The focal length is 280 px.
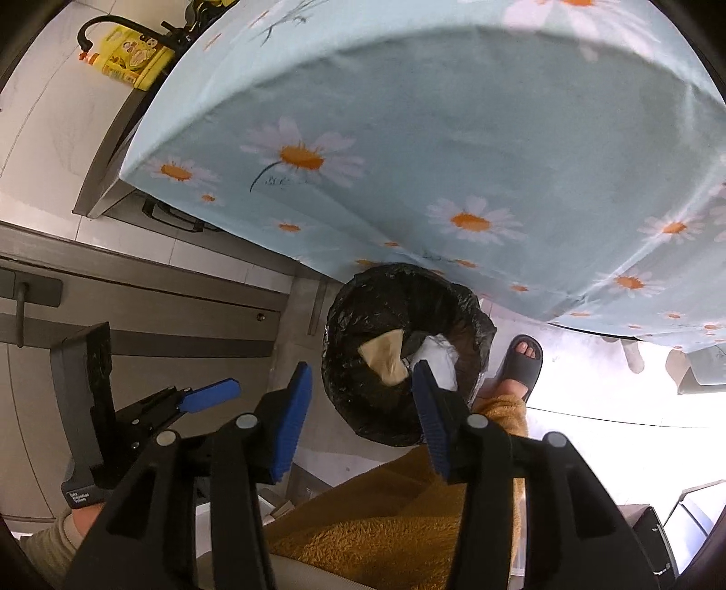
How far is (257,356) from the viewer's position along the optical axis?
3.436 ft

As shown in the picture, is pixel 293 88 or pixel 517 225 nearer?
pixel 293 88

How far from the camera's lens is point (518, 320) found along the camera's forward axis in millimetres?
765

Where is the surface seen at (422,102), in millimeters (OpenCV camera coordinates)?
(18, -58, 64)

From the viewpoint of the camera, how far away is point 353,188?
0.14 metres

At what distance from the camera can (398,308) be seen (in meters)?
0.47

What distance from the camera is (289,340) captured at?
1.10 m

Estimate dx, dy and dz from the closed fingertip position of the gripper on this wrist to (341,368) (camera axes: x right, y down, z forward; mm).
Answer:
(-30, 71, 311)

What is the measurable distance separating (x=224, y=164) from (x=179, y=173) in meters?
0.05

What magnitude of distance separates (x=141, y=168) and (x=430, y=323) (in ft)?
1.49

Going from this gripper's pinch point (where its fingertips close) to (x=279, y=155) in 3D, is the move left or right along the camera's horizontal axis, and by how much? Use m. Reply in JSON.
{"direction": "left", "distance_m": 0.040}

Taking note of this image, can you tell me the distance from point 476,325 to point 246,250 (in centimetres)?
77.3

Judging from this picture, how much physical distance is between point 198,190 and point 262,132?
120 millimetres

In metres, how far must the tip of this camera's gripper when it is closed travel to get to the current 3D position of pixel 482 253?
0.13

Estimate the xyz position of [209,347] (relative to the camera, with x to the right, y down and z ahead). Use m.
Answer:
(-0.505, 0.155, 0.830)

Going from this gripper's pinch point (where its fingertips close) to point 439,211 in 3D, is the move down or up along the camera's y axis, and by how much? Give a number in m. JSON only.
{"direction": "up", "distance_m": 0.086}

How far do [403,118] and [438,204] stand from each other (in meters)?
0.07

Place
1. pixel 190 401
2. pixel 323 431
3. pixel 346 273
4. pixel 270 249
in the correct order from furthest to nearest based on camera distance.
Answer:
1. pixel 323 431
2. pixel 346 273
3. pixel 270 249
4. pixel 190 401

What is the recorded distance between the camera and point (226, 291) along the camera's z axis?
2.781 ft

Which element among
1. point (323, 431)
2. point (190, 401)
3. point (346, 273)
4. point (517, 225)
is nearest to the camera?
point (517, 225)

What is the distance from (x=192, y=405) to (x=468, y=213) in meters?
0.25

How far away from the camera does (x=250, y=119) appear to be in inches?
3.40

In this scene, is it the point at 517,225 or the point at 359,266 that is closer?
the point at 517,225

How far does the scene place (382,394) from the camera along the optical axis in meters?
0.45

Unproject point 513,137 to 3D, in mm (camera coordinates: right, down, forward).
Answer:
(48, -51, 66)

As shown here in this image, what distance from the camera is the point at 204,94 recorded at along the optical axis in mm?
78

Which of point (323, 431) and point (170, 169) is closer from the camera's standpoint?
point (170, 169)
